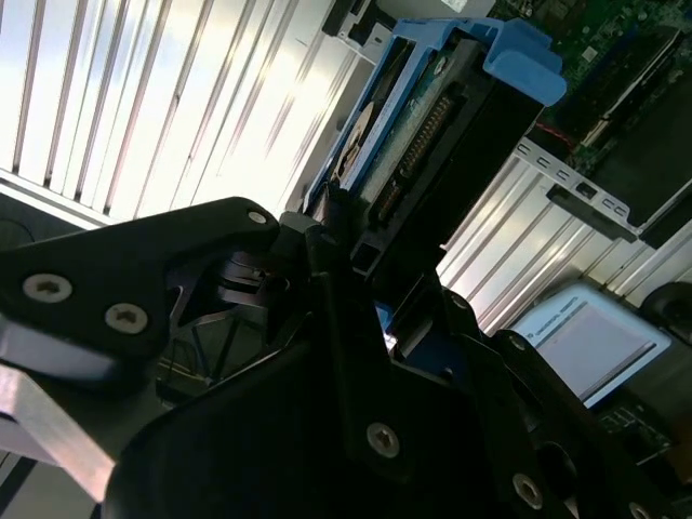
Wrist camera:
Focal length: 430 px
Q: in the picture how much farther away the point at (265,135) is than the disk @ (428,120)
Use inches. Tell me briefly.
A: The point at (265,135) is farther by 16.2 inches.
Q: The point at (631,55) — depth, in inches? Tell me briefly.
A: 16.6 inches from the camera.
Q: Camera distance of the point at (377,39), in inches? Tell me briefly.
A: 12.5 inches or so.
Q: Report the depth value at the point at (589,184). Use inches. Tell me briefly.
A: Maybe 14.5 inches.
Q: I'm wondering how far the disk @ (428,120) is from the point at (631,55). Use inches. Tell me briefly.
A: I get 17.0 inches.
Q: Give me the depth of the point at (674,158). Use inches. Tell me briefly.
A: The depth is 15.9 inches.
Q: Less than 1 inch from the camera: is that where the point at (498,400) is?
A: no
